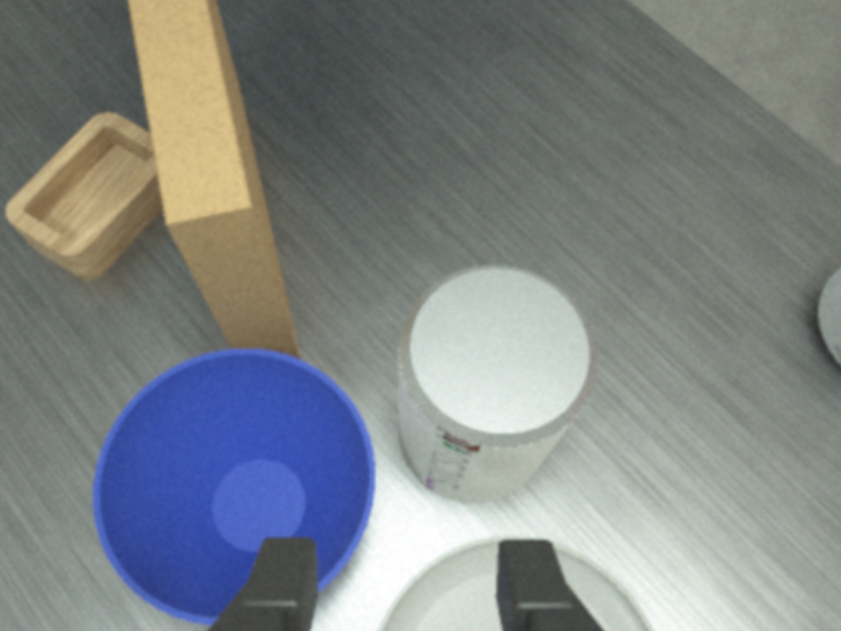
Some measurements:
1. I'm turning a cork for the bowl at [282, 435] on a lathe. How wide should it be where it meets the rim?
11.1 centimetres
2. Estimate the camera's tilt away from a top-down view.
26 deg
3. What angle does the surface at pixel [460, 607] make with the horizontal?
0 deg
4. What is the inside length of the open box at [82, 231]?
6.7 centimetres
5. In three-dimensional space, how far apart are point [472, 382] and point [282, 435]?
12.4 centimetres
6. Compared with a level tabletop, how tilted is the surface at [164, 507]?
56 deg
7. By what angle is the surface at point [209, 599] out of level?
63 deg
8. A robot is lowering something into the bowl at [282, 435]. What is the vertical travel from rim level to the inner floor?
5.6 centimetres
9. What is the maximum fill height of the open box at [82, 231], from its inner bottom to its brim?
1.7 centimetres
